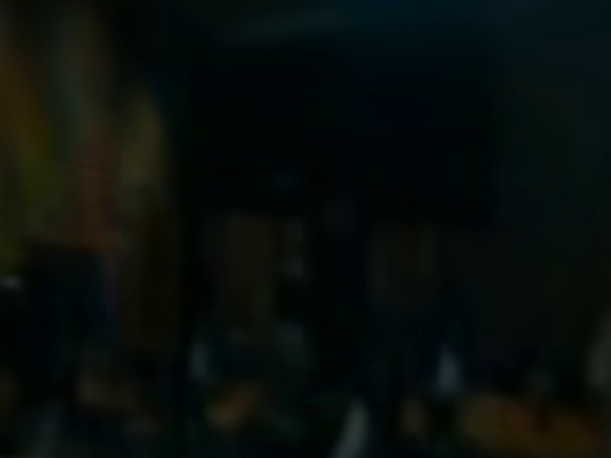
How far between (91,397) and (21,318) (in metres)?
0.079

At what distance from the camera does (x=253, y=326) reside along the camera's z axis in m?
0.662

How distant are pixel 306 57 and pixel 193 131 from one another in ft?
0.312

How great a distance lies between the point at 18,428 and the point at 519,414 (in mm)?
370

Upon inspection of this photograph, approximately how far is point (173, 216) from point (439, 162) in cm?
19.3

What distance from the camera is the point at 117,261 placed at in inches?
26.37

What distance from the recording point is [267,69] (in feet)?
2.155

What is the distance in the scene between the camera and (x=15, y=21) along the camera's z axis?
26.42 inches

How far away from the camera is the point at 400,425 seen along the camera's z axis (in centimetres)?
65.5

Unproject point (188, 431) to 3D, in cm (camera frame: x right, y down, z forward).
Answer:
(-8.7, 15.0, 66.7)

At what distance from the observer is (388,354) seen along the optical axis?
655mm

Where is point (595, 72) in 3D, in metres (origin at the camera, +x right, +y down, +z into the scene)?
(0.198, -0.106, 0.638)

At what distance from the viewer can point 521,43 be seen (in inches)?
25.27

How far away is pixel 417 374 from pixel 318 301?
0.088 meters

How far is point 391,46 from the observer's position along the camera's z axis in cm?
64.9

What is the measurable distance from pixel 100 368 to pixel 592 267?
36.1 cm

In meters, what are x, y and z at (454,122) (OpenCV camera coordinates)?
(0.103, -0.073, 0.647)

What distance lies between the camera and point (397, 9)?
64.8 cm
